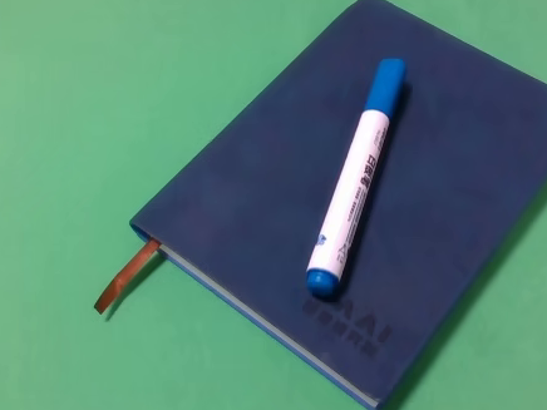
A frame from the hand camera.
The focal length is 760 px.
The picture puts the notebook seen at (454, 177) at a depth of 40.5 cm.
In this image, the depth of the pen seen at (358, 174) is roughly 38.4 cm.
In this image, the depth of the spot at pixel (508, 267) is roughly 39.2 cm.
